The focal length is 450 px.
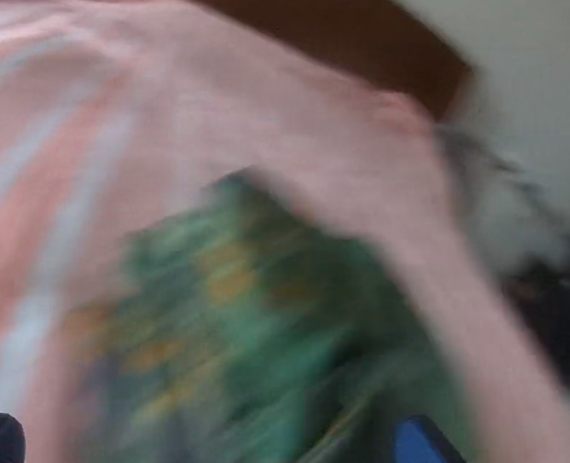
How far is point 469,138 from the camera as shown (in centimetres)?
223.7

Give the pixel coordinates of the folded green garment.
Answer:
(262,391)

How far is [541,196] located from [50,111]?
2.799 m

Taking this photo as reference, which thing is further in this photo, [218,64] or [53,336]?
[218,64]

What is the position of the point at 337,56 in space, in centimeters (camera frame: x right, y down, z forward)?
(24.2, -74.4, 179.9)

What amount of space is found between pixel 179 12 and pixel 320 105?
0.590m

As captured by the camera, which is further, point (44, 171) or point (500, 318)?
point (500, 318)

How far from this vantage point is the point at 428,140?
185.8 cm

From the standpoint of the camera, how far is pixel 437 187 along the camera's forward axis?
5.758ft

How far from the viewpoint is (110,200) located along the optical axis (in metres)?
0.414

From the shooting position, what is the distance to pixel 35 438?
0.189 metres

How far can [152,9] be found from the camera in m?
1.341

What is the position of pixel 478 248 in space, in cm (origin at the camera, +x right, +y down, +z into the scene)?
(92.7, 5.5, 199.2)

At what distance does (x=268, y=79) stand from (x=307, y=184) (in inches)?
27.77

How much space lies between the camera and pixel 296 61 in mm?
1562

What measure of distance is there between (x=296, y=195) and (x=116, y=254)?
0.446 meters

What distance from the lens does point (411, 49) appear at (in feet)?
6.119

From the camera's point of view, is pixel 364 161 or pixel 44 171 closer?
pixel 44 171
